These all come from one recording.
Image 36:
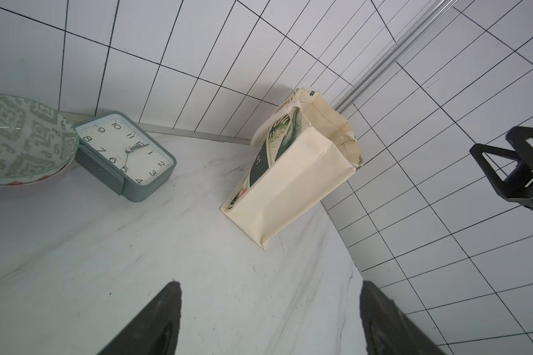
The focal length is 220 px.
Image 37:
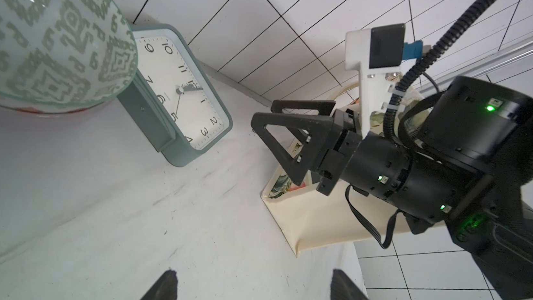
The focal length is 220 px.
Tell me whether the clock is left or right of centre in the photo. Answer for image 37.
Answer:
left
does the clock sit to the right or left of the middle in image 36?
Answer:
left
